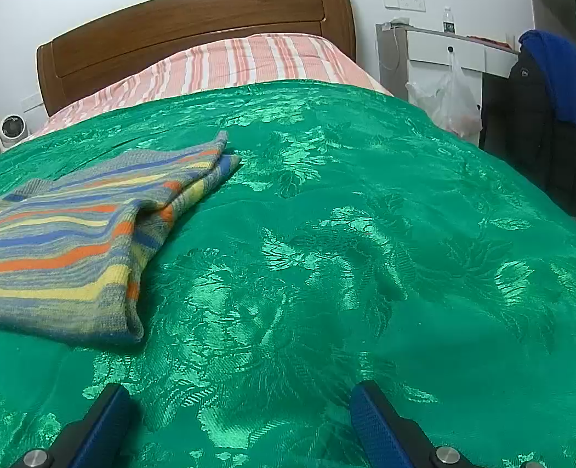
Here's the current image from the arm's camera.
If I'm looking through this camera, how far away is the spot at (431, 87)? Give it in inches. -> 55.5 inches
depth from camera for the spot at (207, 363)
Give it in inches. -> 4.4 inches
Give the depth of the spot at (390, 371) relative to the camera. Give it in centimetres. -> 10.5 centimetres
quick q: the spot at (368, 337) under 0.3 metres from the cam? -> Yes
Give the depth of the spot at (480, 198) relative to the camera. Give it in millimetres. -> 214 millimetres
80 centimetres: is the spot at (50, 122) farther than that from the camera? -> Yes
